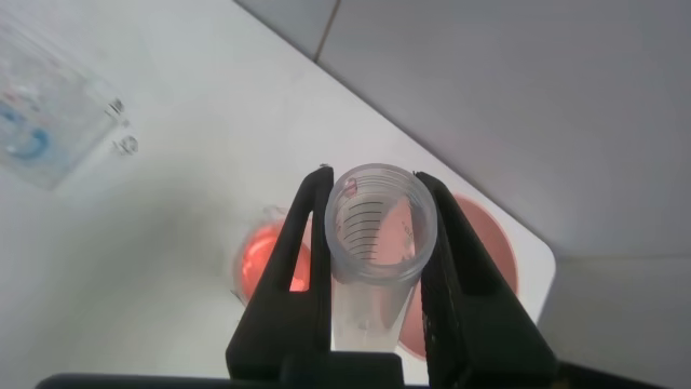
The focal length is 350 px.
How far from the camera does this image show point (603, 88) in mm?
245

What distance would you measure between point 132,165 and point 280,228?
14.6cm

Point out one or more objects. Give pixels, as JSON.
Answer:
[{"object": "clear test tube", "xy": [377, 220]}]

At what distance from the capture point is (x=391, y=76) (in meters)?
0.350

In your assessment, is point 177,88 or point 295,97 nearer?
point 177,88

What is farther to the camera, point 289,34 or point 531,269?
point 531,269

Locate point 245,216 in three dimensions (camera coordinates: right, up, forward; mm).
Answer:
(-94, -18, 337)

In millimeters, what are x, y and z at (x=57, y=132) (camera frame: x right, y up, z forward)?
(-246, 57, 299)

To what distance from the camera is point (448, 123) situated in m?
0.361

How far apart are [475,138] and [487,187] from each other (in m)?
0.080

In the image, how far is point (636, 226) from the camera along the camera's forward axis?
1.100 ft

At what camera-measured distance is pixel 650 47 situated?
0.688ft

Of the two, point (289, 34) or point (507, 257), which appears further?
point (289, 34)

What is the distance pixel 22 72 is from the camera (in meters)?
0.303

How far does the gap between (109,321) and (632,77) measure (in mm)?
428

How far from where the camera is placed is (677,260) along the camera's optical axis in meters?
0.342

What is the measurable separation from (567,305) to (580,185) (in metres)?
0.218

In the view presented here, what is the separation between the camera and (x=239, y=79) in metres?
0.364
